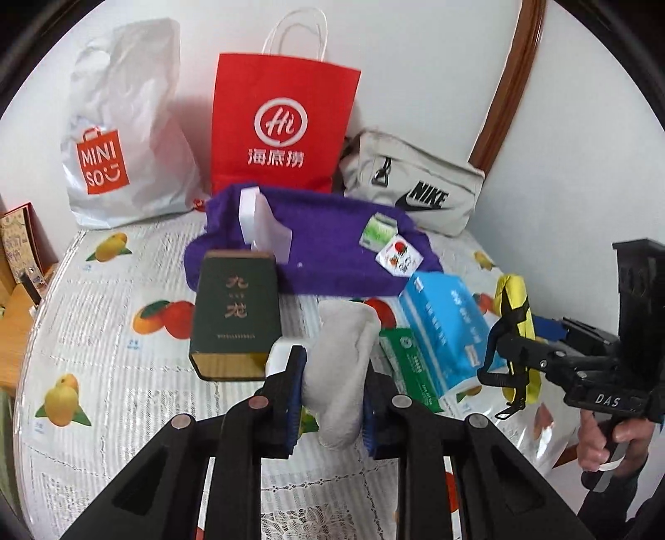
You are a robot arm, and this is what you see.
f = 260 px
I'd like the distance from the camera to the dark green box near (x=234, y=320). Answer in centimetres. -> Around 20.1 centimetres.
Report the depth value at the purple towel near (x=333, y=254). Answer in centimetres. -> Around 38.5 centimetres.
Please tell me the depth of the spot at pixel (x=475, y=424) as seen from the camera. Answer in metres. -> It's 0.060 metres away.
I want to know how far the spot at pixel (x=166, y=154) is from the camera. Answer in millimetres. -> Around 276 millimetres.
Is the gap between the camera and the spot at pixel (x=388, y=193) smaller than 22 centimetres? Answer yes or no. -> No.
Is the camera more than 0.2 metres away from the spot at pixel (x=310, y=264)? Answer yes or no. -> Yes.
